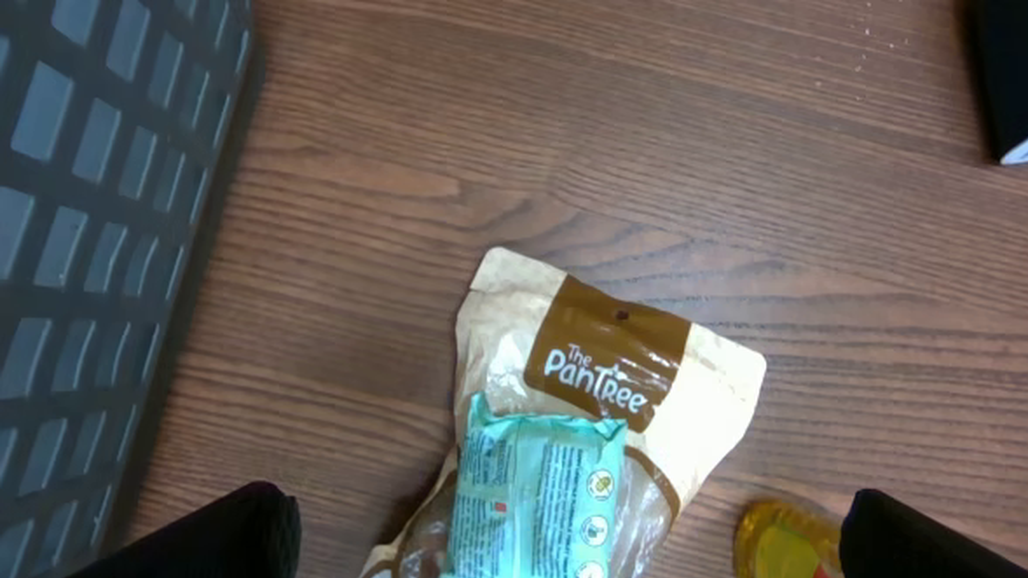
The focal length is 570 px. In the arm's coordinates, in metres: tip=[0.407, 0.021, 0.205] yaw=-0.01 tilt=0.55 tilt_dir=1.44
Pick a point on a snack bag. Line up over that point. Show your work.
Snack bag: at (571, 351)
Going straight down, the gripper lands at: (530, 425)
Error right in the picture ≈ 0.020 m
Error up in the picture ≈ 0.033 m
Picture right, in the arm's axes = (cos(yaw), sin(yaw)) = (cos(-0.01), sin(-0.01)) = (1.000, -0.010)
Picture up, in the arm's axes = (-sin(yaw), cos(yaw)) = (0.010, 1.000)
Move = error right × picture right + error up × picture up = 0.020 × (1.000, -0.010) + 0.033 × (0.010, 1.000) = (0.020, 0.033) m
New position = tip + move = (0.407, 0.021) + (0.020, 0.033) = (0.427, 0.054) m
Length of the move = √(0.020² + 0.033²) = 0.039 m
Lined up before the move (within 0.02 m)? 0.039 ≥ 0.02, so no
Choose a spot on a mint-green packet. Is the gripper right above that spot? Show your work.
Mint-green packet: at (526, 577)
Going straight down, the gripper lands at: (530, 425)
Error right in the picture ≈ -0.001 m
Error up in the picture ≈ -0.066 m
Picture right, in the arm's axes = (cos(yaw), sin(yaw)) = (cos(-0.01), sin(-0.01)) = (1.000, -0.010)
Picture up, in the arm's axes = (-sin(yaw), cos(yaw)) = (0.010, 1.000)
Move = error right × picture right + error up × picture up = -0.001 × (1.000, -0.010) + (-0.066) × (0.010, 1.000) = (-0.002, -0.066) m
New position = tip + move = (0.407, 0.021) + (-0.002, -0.066) = (0.405, -0.045) m
Length of the move = √((-0.002)² + (-0.066)²) = 0.066 m
Lined up (within 0.02 m)? 0.066 ≥ 0.02, so no
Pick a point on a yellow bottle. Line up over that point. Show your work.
Yellow bottle: at (786, 549)
Going straight down, the gripper lands at: (530, 425)
Error right in the picture ≈ 0.120 m
Error up in the picture ≈ -0.058 m
Picture right, in the arm's axes = (cos(yaw), sin(yaw)) = (cos(-0.01), sin(-0.01)) = (1.000, -0.010)
Picture up, in the arm's axes = (-sin(yaw), cos(yaw)) = (0.010, 1.000)
Move = error right × picture right + error up × picture up = 0.120 × (1.000, -0.010) + (-0.058) × (0.010, 1.000) = (0.119, -0.059) m
New position = tip + move = (0.407, 0.021) + (0.119, -0.059) = (0.526, -0.038) m
Length of the move = √(0.119² + (-0.059)²) = 0.133 m
Lined up before the move (within 0.02 m)? 0.133 ≥ 0.02, so no
